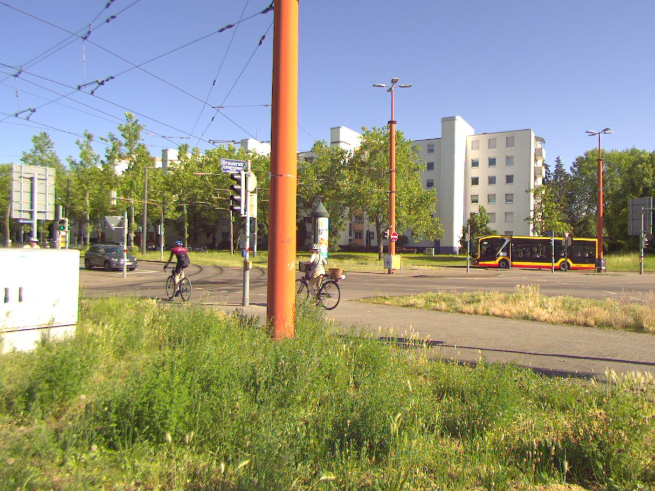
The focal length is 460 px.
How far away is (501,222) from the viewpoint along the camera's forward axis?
68.8 metres

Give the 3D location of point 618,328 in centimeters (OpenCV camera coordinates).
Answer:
(570, 155, 869)

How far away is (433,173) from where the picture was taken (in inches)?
2934

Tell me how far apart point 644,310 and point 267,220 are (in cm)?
804

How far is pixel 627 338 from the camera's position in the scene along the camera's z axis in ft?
24.7

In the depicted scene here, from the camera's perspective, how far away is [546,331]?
8.19 meters

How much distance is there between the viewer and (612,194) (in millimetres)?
76167

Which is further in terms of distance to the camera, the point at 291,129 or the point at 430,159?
the point at 430,159

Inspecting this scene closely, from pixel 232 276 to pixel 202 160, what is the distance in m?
46.5

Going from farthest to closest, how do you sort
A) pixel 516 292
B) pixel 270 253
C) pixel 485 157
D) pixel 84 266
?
pixel 485 157
pixel 84 266
pixel 516 292
pixel 270 253

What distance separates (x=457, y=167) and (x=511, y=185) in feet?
28.0

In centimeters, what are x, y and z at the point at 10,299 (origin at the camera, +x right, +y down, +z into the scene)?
(-431, 71, 653)

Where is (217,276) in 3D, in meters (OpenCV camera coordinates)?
(-5.62, 1.52, 24.00)

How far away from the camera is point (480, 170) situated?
70539 millimetres

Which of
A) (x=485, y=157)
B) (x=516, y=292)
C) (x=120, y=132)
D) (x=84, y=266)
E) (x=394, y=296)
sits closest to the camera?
(x=516, y=292)

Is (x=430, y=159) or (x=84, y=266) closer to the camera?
(x=84, y=266)

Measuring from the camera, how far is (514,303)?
426 inches

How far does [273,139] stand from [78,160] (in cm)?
5228

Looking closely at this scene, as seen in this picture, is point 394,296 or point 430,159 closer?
point 394,296

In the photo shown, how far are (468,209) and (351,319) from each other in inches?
2141

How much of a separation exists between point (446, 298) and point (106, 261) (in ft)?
83.1

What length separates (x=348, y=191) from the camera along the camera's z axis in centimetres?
5566

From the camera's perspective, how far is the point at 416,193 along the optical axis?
5339 cm
